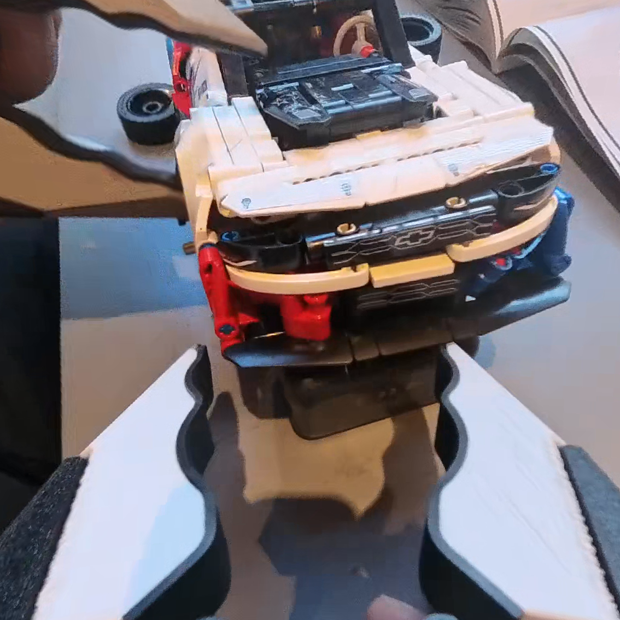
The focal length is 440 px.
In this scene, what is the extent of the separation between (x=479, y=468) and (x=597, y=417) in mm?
141

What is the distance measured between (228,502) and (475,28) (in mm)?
361

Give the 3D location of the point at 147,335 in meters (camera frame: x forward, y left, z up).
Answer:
(0.222, 0.079, -0.016)

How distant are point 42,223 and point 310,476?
397 mm

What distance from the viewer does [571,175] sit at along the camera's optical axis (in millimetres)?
278

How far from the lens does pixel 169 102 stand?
0.315m

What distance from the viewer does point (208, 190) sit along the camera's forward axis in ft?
0.466

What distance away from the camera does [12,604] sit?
5.7 cm

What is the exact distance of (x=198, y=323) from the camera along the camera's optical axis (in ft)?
0.738

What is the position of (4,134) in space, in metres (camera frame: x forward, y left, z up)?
(0.150, 0.092, 0.050)

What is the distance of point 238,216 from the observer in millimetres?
136

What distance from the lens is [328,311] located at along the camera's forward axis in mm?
132

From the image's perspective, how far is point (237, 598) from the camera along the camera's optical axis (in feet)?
0.482

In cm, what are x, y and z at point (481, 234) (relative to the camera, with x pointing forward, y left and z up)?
(13.0, -5.0, 2.0)

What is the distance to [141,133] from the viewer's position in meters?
0.305

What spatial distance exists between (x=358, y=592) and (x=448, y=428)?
3.63 inches
